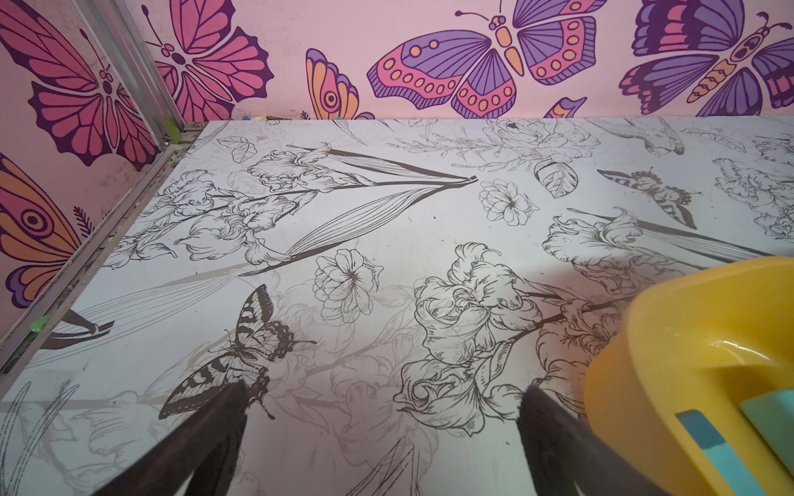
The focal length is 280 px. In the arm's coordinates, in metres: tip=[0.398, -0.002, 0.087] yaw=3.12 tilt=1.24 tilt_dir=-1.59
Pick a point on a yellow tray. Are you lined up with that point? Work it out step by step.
Yellow tray: at (701, 352)
Spot straight below the gripper: (389, 451)
Error right in the picture ~ 0.205 m
Error up in the picture ~ 0.048 m
Picture right, in the arm's axes = (cos(yaw), sin(yaw)) = (cos(3.12), sin(3.12)) = (-1.000, 0.022)
Picture up, in the arm's axes = (-sin(yaw), cos(yaw)) = (-0.022, -1.000)
Move = error right * picture right + error up * picture up = 0.205 * (-1.000, 0.022) + 0.048 * (-0.022, -1.000) = (-0.206, -0.043) m
Target = tip + move = (0.398, -0.002) + (-0.206, -0.043) = (0.192, -0.045) m
Length of the move = sqrt((-0.206)**2 + (-0.043)**2) = 0.210 m
Lined up (within 0.02 m)? 0.210 >= 0.02, so no
